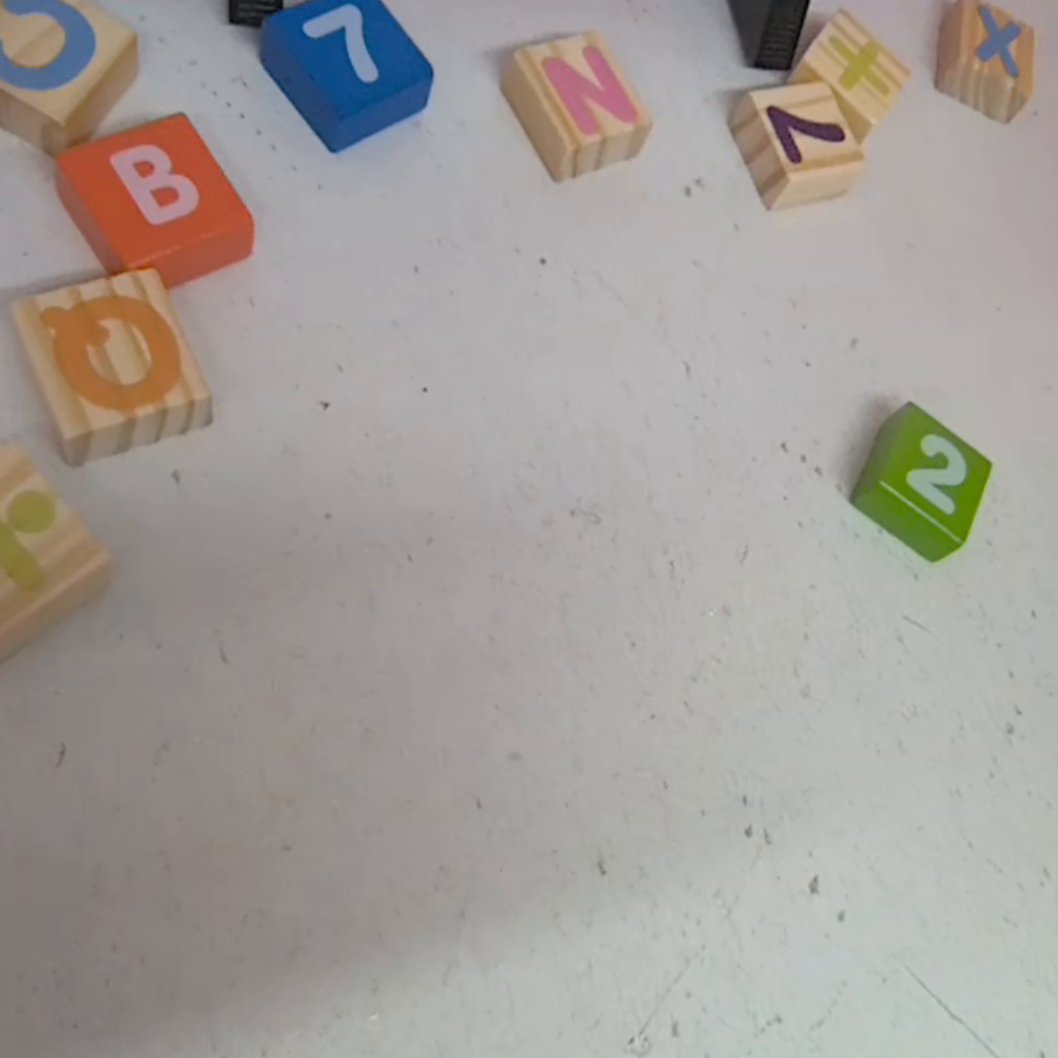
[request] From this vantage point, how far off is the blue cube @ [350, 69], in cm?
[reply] 26.5 cm
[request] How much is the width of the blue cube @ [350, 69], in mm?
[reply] 32 mm
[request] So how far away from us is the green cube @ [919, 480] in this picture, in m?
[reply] 0.296 m
